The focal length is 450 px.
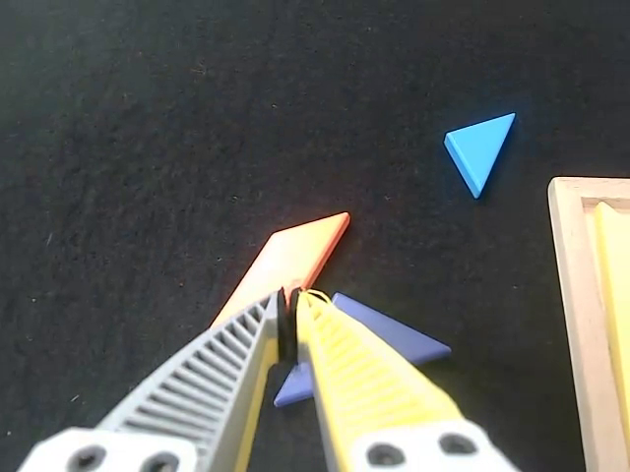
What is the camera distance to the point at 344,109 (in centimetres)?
23.1

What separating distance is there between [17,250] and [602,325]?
26.1 centimetres

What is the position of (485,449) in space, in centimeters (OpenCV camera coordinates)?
(3.0, 3.7, 7.5)

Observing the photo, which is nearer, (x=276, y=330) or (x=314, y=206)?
(x=276, y=330)

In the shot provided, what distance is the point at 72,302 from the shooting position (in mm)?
208

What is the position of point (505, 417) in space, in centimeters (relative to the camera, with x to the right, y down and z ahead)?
(7.0, 6.5, 15.7)

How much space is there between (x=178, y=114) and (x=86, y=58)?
8.7 centimetres

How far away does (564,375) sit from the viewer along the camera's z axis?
160 mm

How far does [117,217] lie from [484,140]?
0.586 ft

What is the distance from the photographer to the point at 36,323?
0.206 metres

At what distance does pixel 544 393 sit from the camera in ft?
0.519

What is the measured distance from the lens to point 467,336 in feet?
0.561

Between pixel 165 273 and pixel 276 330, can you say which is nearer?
pixel 276 330

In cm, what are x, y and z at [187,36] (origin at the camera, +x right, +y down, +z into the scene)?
(-7.2, -11.9, 27.6)

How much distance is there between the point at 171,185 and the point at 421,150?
4.88 inches

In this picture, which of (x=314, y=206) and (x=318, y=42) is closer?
(x=314, y=206)

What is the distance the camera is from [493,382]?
16.2 cm

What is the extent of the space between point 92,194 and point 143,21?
0.131 m

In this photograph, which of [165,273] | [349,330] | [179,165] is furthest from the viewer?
[179,165]

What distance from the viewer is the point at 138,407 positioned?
0.089 metres

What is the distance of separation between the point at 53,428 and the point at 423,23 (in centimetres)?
26.7

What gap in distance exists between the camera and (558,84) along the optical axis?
0.219 m

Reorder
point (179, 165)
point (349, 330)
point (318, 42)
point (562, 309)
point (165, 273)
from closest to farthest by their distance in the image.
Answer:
point (349, 330)
point (562, 309)
point (165, 273)
point (179, 165)
point (318, 42)
